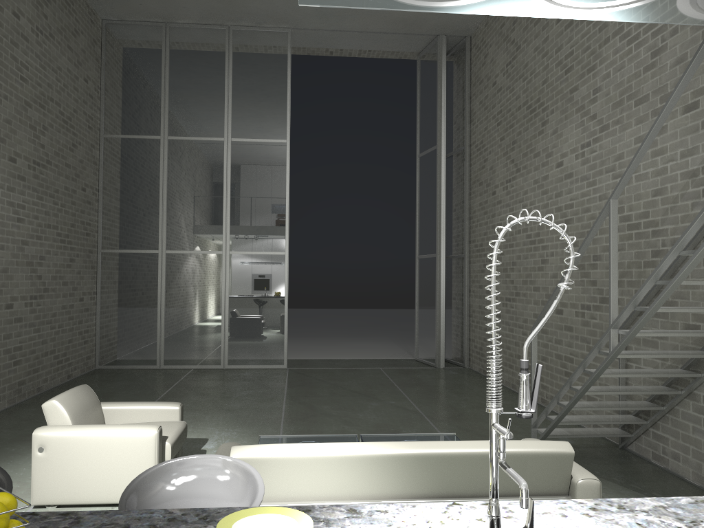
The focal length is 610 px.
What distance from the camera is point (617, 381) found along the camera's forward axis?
5.90m

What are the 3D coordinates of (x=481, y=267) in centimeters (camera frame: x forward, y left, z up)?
(1029, -219, -5)

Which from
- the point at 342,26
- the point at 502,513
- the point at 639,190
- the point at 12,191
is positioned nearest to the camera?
the point at 502,513

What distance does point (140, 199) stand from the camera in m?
10.5

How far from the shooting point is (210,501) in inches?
80.9

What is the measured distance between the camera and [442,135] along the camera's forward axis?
11.0 m

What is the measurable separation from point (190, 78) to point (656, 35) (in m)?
7.71

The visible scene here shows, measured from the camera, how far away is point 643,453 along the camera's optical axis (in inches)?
214

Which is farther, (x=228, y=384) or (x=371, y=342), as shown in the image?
(x=371, y=342)

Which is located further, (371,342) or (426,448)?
(371,342)

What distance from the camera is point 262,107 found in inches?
422

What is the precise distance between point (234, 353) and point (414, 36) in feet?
21.4

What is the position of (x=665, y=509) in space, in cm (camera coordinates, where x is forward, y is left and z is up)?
(157, -81, -63)

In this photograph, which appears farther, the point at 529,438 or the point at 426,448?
the point at 529,438

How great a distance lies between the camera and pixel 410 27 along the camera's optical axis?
35.1 feet

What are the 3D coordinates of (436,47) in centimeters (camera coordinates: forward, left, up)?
(1113, -154, 395)

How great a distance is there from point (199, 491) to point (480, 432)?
4.69 meters

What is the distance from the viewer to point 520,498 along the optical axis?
1.11 meters

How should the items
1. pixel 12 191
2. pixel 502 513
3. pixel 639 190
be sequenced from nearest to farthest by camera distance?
pixel 502 513 → pixel 639 190 → pixel 12 191

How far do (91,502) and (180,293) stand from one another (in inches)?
260

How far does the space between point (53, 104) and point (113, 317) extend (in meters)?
3.66

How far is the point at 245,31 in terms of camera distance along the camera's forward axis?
422 inches

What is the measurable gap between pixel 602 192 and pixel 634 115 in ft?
2.84
